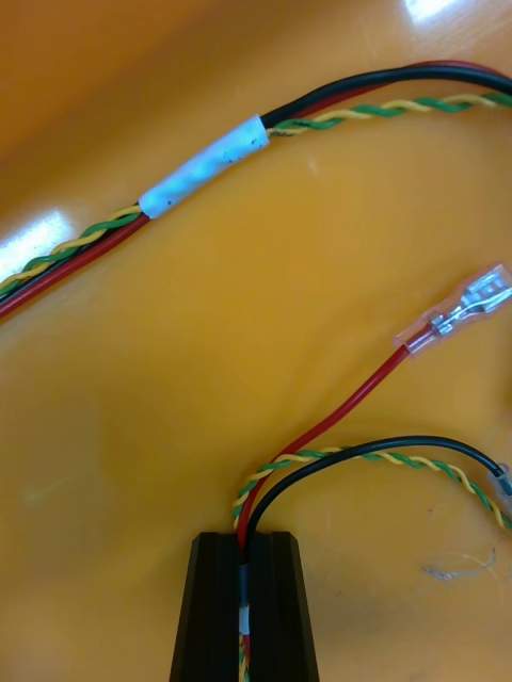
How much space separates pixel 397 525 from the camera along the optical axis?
95mm

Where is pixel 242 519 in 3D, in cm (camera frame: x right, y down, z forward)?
(-0.1, 4.1, 9.5)

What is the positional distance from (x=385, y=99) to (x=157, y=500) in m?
0.090

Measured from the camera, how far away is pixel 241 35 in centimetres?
6.6

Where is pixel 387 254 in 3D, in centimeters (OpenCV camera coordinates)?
(2.5, -1.6, 7.6)

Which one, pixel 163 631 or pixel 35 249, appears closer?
pixel 35 249

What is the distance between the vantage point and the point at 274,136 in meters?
0.070

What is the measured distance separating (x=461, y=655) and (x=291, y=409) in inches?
3.33

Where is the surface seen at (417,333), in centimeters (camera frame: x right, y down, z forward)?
(3.3, -0.1, 8.1)

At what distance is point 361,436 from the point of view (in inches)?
3.46

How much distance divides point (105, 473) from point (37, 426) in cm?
1.8

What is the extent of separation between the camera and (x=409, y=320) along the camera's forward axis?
0.080 m

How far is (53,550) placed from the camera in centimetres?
10.0

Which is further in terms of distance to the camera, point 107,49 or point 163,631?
point 163,631

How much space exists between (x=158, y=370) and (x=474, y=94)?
0.073 m

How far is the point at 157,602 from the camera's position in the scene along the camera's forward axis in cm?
10.4

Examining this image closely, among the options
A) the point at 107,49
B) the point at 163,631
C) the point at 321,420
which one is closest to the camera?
the point at 107,49

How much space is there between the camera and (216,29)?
66 millimetres

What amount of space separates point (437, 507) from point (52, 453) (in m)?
0.086

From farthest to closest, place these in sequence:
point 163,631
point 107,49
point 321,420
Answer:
1. point 163,631
2. point 321,420
3. point 107,49

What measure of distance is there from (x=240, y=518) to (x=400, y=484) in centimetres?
3.6

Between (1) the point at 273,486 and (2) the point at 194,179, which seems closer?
(2) the point at 194,179

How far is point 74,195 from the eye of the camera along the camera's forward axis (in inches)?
2.91
